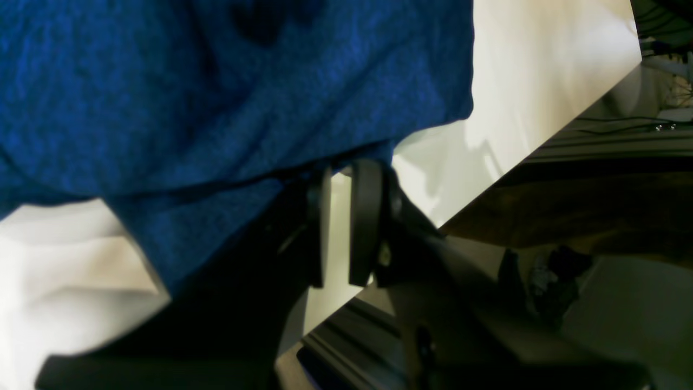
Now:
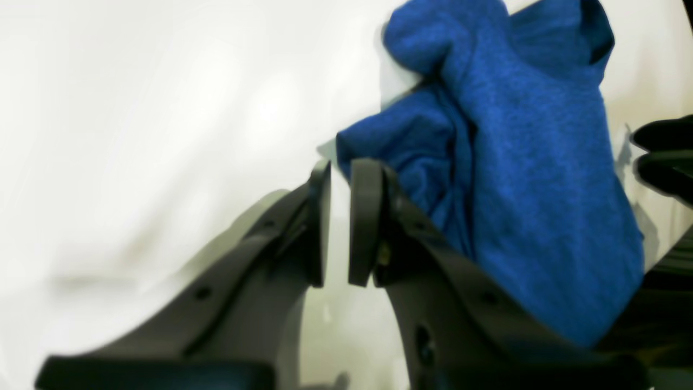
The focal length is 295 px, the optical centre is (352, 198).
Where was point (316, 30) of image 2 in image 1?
out of view
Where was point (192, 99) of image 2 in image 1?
out of view
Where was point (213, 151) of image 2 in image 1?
out of view
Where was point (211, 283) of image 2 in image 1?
on the gripper
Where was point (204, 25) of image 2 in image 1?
out of view
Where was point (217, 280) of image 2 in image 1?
on the gripper
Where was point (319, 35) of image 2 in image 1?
out of view
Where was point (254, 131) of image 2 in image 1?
out of view
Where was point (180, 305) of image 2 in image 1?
on the gripper
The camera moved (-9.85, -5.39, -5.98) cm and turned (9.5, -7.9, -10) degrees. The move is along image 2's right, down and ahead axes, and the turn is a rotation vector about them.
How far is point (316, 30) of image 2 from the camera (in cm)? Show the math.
Same point in image 1: out of view, so can't triangulate
Depth ≈ 15.2 cm
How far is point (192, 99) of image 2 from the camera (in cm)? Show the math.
Same point in image 1: out of view, so can't triangulate
Depth ≈ 12.7 cm
